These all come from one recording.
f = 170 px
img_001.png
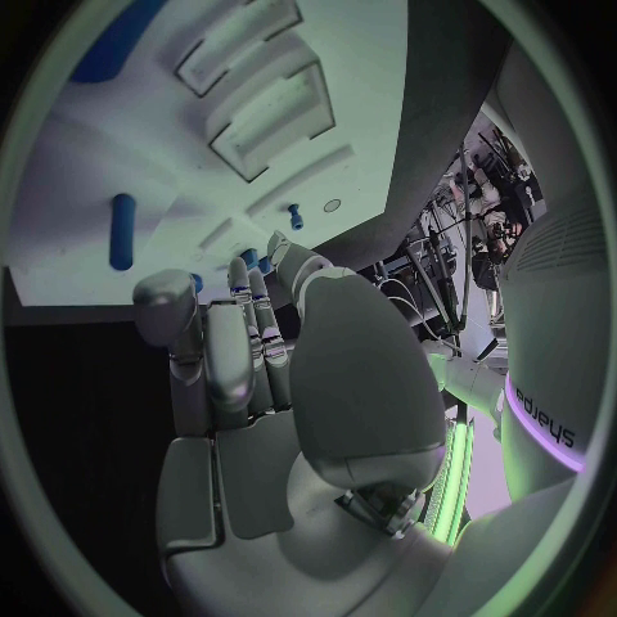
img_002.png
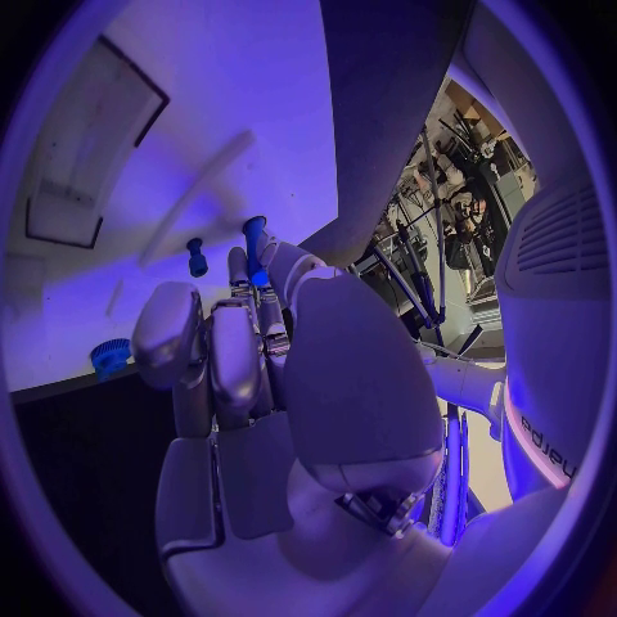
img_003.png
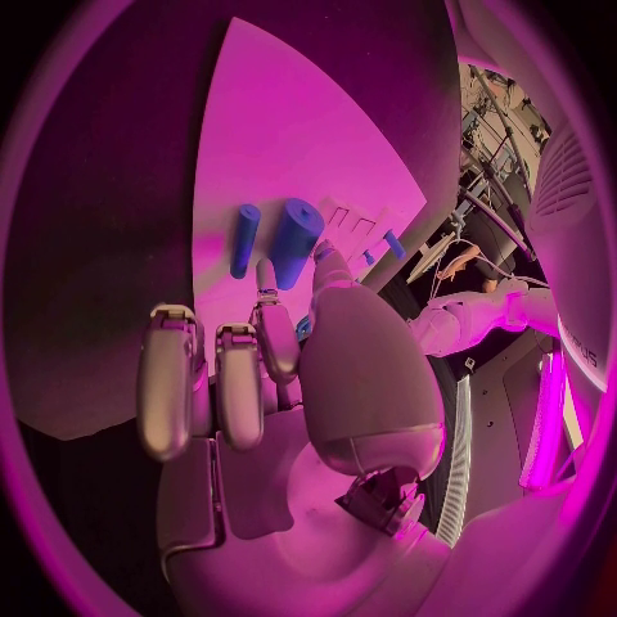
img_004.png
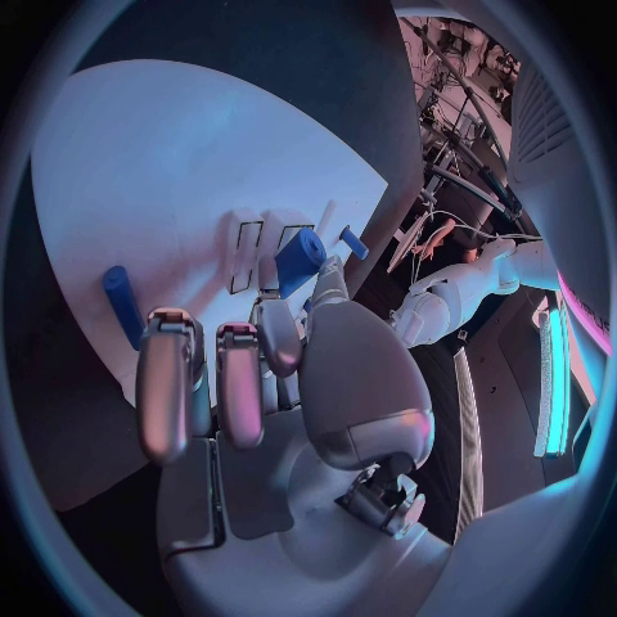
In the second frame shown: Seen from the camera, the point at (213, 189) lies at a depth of 8.6 cm.
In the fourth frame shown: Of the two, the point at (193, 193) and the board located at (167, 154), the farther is the point at (193, 193).
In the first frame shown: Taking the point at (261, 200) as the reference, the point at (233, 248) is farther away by 5.1 cm.
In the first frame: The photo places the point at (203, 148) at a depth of 8.2 cm.
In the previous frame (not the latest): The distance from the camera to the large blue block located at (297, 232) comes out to 11.7 cm.
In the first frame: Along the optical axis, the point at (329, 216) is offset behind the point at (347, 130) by 11.0 cm.
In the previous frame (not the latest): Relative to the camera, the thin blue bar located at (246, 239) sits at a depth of 11.0 cm.
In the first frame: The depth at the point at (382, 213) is 26.7 cm.
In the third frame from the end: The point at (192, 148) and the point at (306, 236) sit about 18.0 cm from each other.
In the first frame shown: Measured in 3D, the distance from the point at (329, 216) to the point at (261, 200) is 10.1 cm.
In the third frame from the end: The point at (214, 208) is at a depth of 9.8 cm.
